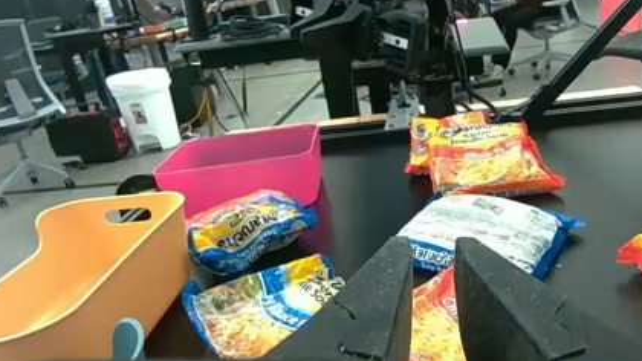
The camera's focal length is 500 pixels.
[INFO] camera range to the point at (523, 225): 0.409 m.
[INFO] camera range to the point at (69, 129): 4.070 m.
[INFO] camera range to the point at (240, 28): 1.217 m.
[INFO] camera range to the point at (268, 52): 1.175 m.
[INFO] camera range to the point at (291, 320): 0.330 m.
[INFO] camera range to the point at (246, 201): 0.466 m.
